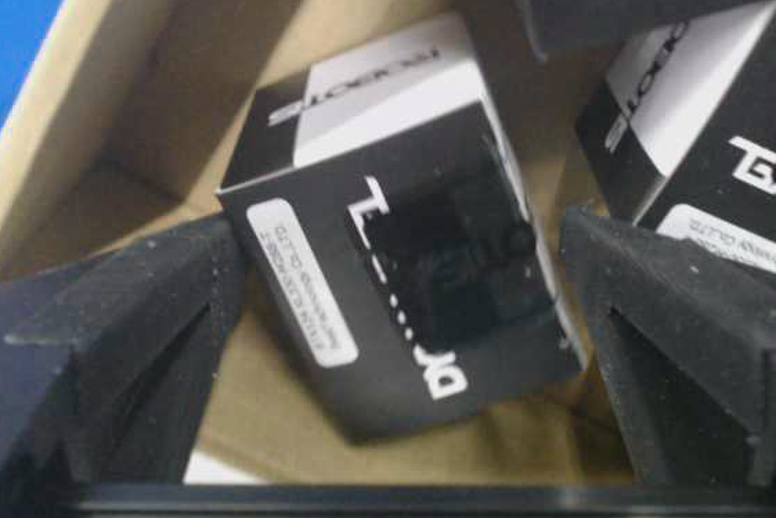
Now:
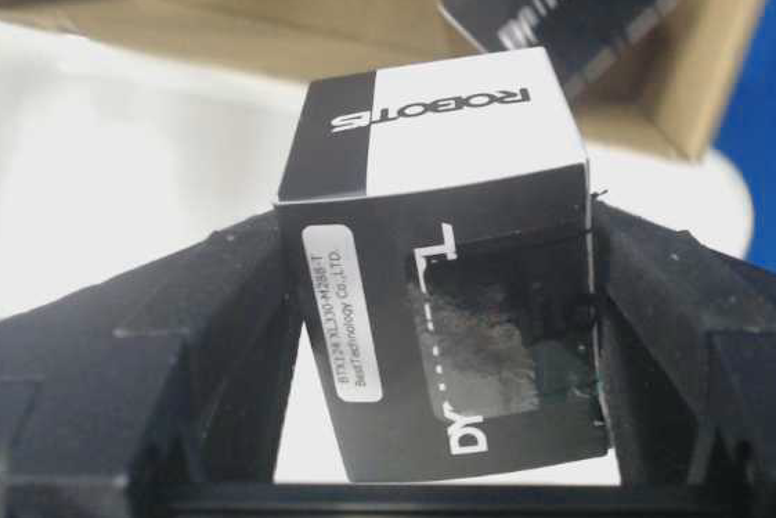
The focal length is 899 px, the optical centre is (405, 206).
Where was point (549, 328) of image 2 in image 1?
moved
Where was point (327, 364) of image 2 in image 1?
moved
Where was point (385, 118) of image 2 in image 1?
moved
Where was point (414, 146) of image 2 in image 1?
moved
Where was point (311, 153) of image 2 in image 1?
moved
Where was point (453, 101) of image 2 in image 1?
moved
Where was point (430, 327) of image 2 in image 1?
moved
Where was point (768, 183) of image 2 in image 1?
out of view
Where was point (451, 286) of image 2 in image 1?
moved
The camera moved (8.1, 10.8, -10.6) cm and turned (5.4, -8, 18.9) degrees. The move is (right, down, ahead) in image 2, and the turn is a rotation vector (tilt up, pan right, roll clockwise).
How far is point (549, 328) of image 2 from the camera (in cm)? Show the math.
Same point in image 1: it moved, so can't triangulate
Estimated depth ≈ 14.0 cm
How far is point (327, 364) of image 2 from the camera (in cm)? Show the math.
Same point in image 1: it moved, so can't triangulate
Estimated depth ≈ 14.4 cm
